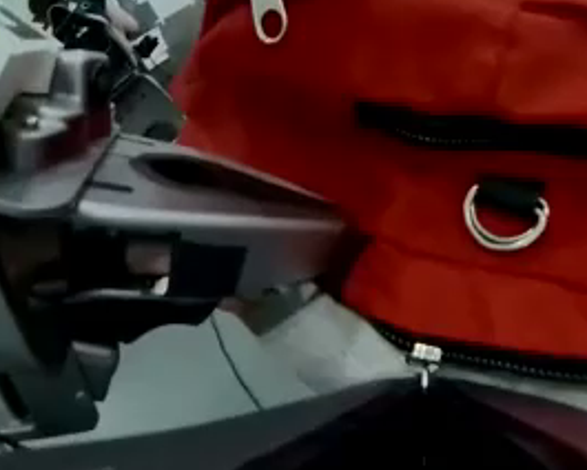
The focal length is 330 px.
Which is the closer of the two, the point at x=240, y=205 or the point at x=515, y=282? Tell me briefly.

The point at x=515, y=282 is the nearer one.

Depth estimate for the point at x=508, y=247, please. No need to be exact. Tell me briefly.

Close to 101 millimeters.

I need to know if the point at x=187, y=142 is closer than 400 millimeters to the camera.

yes

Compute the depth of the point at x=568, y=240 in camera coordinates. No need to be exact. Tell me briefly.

About 88 millimeters.

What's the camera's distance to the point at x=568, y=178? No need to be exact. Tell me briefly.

I'd say 89 millimeters.

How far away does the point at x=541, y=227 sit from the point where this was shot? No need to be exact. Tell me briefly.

94 millimeters or so.

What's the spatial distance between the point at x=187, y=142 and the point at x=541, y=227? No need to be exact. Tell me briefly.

~214 millimeters

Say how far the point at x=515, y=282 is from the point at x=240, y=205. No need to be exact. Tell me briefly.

They're about 100 millimeters apart.

